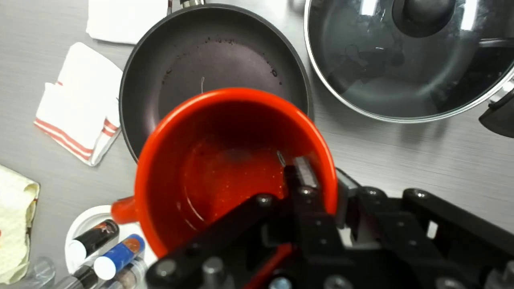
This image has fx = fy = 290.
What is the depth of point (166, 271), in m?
0.08
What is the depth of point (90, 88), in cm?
53.9
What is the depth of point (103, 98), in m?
0.54
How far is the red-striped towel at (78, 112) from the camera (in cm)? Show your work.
True span ≈ 19.2 cm
Edge pixels: (58, 143), (113, 63)
Apparent span = √((113 - 58)² + (143 - 63)²) = 97 px
Distance = focal length · true span / apparent span = 290 · 19.2 / 97 = 57.4 cm
